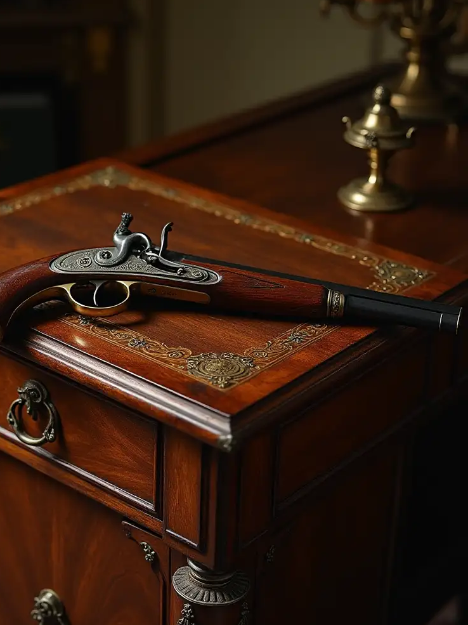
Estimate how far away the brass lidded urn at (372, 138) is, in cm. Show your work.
Endpoints: (380, 84), (373, 212)
Actual size ~ 12.2 cm
Size in the image = sqrt((380 - 373)**2 + (212 - 84)**2) = 128 px
Focal length ~ 1710 px
Distance = focal length * actual size / size in the image = 1710 * 12.2 / 128 = 163.0 cm
